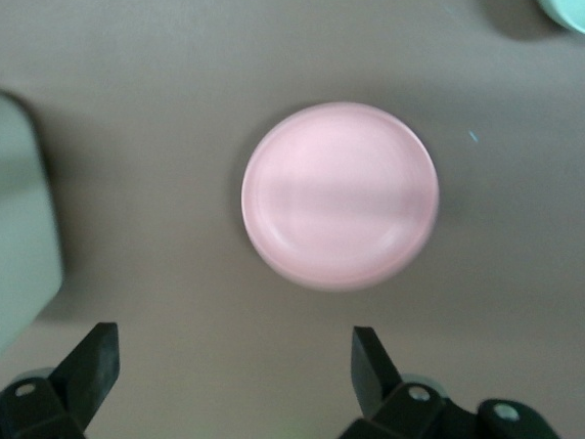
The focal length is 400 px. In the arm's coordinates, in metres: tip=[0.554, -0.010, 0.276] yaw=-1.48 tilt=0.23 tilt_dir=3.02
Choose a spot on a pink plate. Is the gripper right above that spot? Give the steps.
Pink plate: at (340, 195)
Going straight down, the gripper lands at: (263, 177)
Gap right in the image ≈ 0.082 m
Gap up in the image ≈ -0.023 m
Image right, in the arm's axes = (cos(yaw), sin(yaw)) = (cos(-1.48), sin(-1.48)) = (0.091, -0.996)
Image up, in the arm's axes = (-sin(yaw), cos(yaw)) = (0.996, 0.091)
Move = gap right · image right + gap up · image up = 0.082 · (0.091, -0.996) + (-0.023) · (0.996, 0.091) = (-0.015, -0.084) m
New position = tip + move = (0.554, -0.010) + (-0.015, -0.084) = (0.539, -0.094) m
Distance to move = √((-0.015)² + (-0.084)²) = 0.085 m
Lined up (within 0.02 m)? 0.085 ≥ 0.02, so no
